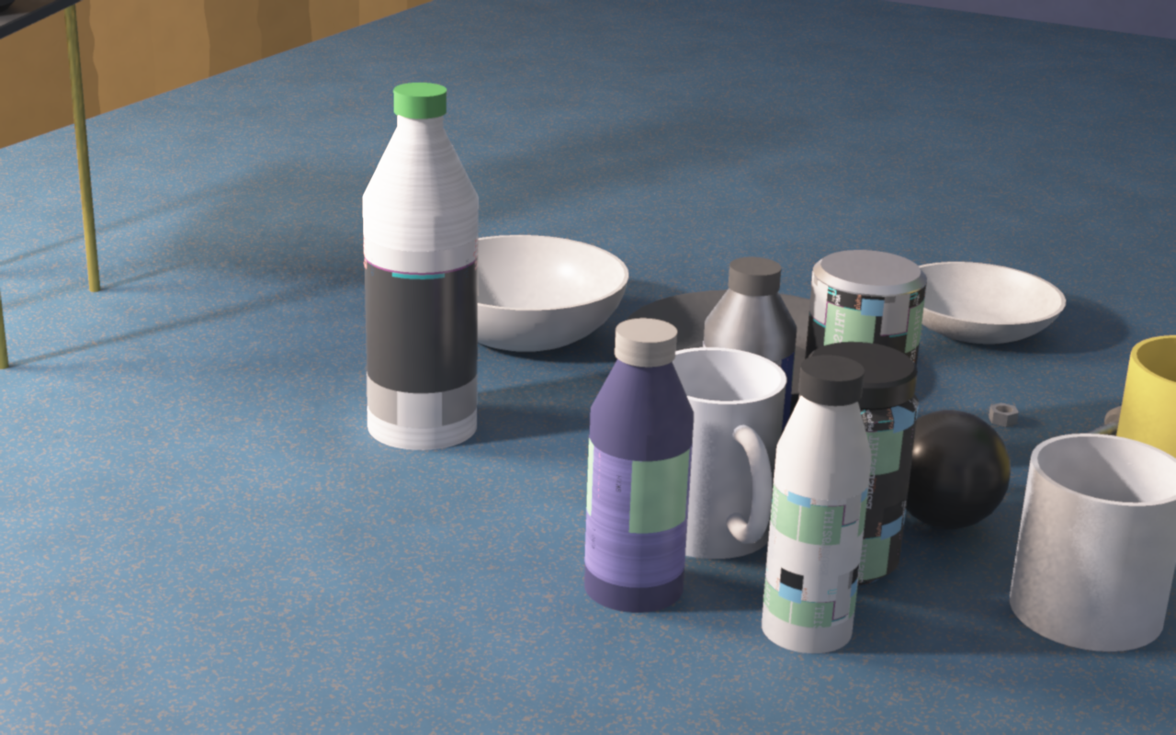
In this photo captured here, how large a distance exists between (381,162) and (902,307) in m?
0.31

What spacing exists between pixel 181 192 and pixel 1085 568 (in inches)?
34.83

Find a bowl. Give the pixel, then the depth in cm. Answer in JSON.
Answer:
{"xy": [988, 302], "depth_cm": 128.1}

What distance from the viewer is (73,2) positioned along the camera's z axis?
1.16 meters

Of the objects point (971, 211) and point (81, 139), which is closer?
point (81, 139)

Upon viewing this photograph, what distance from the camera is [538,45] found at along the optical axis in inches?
77.85

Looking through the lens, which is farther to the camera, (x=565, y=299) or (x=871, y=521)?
(x=565, y=299)

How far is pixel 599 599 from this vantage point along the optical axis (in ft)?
2.94

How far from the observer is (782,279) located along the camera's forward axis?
1.33m

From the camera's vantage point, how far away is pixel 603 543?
0.88 metres

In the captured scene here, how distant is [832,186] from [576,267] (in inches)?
14.80

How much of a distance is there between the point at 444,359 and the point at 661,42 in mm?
1061

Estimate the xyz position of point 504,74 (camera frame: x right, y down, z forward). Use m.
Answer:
(-0.089, -0.312, 1.855)

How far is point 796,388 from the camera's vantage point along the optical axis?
1.14 m

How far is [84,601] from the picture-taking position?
2.899ft

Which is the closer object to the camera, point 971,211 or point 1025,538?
point 1025,538

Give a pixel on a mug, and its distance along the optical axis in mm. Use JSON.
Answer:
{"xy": [731, 448], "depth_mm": 916}

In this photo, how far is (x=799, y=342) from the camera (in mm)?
1205

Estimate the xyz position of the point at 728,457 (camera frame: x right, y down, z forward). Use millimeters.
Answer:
(74, 47, 918)
